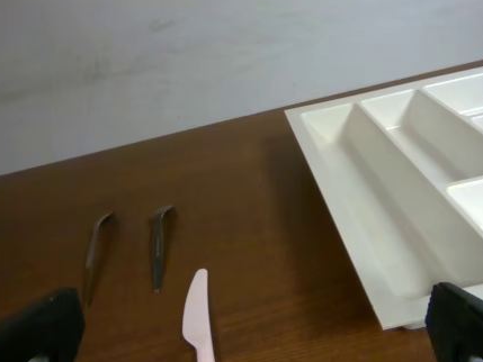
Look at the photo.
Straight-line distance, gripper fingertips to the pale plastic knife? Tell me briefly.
21.8 cm.
